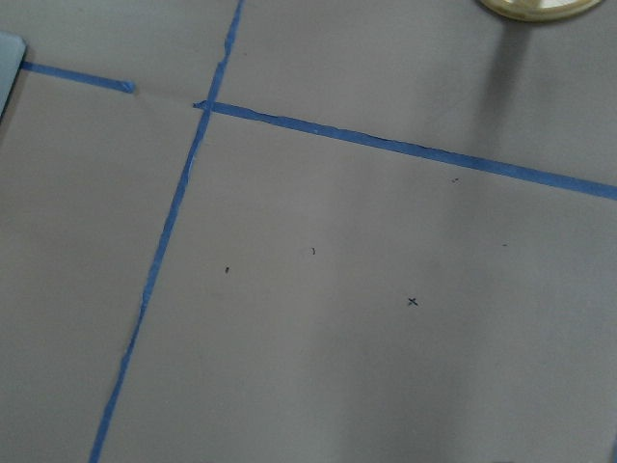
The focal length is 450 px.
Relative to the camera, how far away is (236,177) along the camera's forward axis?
415 millimetres

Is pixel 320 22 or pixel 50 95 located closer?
pixel 320 22

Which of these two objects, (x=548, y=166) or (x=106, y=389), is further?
(x=106, y=389)

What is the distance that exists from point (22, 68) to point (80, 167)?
15.0 centimetres

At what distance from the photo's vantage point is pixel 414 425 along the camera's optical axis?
349 mm

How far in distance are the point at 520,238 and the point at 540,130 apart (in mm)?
89

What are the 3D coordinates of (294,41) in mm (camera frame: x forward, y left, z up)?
(420, 14, 177)

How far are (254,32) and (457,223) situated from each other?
0.866ft

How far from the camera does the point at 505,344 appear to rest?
34.1cm

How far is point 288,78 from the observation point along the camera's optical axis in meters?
0.416

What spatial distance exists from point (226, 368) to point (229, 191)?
0.524 ft

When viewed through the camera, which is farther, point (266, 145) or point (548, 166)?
point (266, 145)

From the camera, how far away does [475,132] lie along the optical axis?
1.207 ft

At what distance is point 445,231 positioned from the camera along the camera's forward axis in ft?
1.191

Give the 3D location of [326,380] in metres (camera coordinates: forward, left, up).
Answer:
(0.370, -0.014, -0.125)

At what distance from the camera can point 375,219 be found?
0.378 metres

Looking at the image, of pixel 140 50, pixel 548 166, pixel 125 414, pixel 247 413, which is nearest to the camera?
pixel 548 166

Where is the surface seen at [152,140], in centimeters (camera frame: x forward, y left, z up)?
(44.4, 15.6, 8.9)

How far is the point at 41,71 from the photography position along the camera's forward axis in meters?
0.492

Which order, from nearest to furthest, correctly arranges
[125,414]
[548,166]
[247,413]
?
[548,166], [247,413], [125,414]

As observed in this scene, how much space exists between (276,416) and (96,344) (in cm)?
18.9

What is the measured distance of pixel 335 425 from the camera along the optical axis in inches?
14.31

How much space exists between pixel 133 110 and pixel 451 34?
31.3 cm
